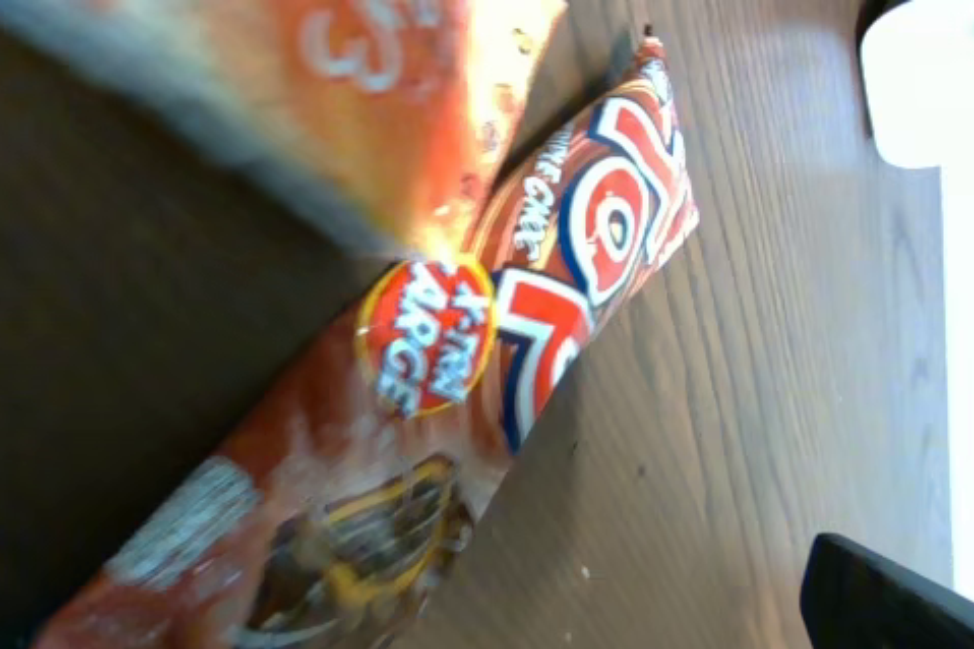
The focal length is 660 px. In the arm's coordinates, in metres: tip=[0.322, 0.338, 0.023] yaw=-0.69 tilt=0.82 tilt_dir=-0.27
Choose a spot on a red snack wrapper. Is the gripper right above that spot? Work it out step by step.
Red snack wrapper: at (230, 621)
Spot straight below the gripper: (416, 587)
Gap right in the picture ≈ -0.029 m
Gap up in the picture ≈ 0.006 m (measured parallel to the ground, though from here the point appears below the landing spot)
Picture right, in the arm's axes = (cos(yaw), sin(yaw)) = (cos(-0.69), sin(-0.69)) = (0.771, -0.637)
Picture up, in the arm's axes = (-sin(yaw), cos(yaw)) = (0.637, 0.771)
Move = gap right × picture right + gap up × picture up = -0.029 × (0.771, -0.637) + 0.006 × (0.637, 0.771) = (-0.019, 0.023) m
Target = tip + move = (0.322, 0.338) + (-0.019, 0.023) = (0.303, 0.361) m
Distance to move = √((-0.019)² + 0.023²) = 0.030 m
Lined up (within 0.02 m)? 0.030 ≥ 0.02, so no
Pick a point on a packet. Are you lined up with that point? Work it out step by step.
Packet: at (352, 98)
Spot straight below the gripper: (416, 587)
Gap right in the picture ≈ -0.011 m
Gap up in the picture ≈ 0.069 m
Picture right, in the arm's axes = (cos(yaw), sin(yaw)) = (cos(-0.69), sin(-0.69)) = (0.771, -0.637)
Picture up, in the arm's axes = (-sin(yaw), cos(yaw)) = (0.637, 0.771)
Move = gap right × picture right + gap up × picture up = -0.011 × (0.771, -0.637) + 0.069 × (0.637, 0.771) = (0.035, 0.060) m
Target = tip + move = (0.322, 0.338) + (0.035, 0.060) = (0.357, 0.398) m
Distance to move = √(0.035² + 0.060²) = 0.069 m
Lined up (within 0.02 m)? 0.069 ≥ 0.02, so no
